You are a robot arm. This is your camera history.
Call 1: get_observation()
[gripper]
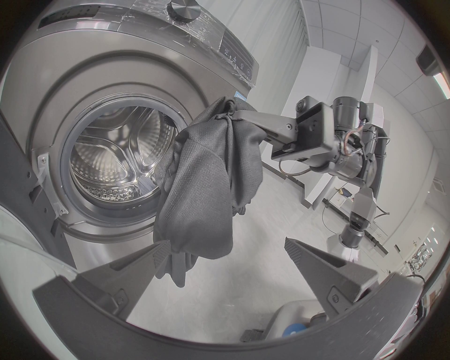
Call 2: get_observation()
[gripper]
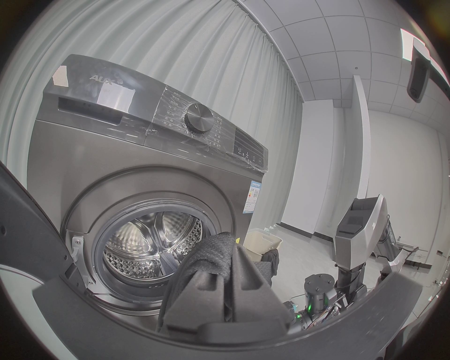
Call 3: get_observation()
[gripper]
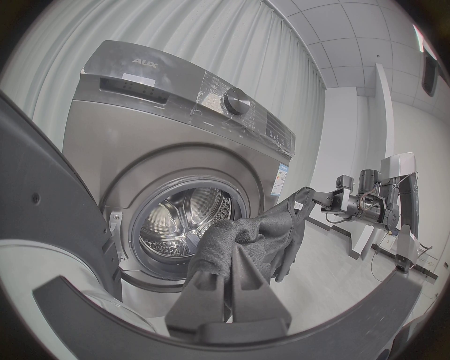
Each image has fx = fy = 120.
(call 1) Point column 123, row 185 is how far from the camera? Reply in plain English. The depth at point column 123, row 185 is 459 mm.
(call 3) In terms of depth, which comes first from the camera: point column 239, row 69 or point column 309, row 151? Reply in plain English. For point column 239, row 69 versus point column 309, row 151, closer to the camera is point column 239, row 69.
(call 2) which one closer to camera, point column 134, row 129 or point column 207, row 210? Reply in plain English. Point column 134, row 129 and point column 207, row 210 differ in depth, and the closer of them is point column 134, row 129.
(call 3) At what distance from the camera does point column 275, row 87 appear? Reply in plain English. The camera sees point column 275, row 87 at a depth of 972 mm.
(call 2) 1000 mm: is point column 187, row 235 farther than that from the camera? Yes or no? no
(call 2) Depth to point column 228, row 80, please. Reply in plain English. The camera is separated from point column 228, row 80 by 870 mm.
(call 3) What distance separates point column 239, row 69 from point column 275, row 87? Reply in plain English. A string stretched from point column 239, row 69 to point column 275, row 87 would measure 440 mm.
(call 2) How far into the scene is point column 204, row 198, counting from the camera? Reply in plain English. Point column 204, row 198 appears at a camera distance of 286 mm.
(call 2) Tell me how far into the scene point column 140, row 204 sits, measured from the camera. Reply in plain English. The depth of point column 140, row 204 is 191 mm.
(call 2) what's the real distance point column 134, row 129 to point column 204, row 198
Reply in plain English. The distance of point column 134, row 129 from point column 204, row 198 is about 202 mm.
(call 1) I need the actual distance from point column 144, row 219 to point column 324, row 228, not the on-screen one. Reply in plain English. The distance separating point column 144, row 219 and point column 324, row 228 is roughly 1944 mm.
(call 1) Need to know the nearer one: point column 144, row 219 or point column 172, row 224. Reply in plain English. Looking at point column 144, row 219 and point column 172, row 224, the camera sits closer to point column 172, row 224.
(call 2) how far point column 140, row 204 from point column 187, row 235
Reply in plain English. Point column 187, row 235 lies at a distance from point column 140, row 204 of about 464 mm.
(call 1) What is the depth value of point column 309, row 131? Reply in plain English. The z-distance from the camera to point column 309, row 131 is 111 mm.
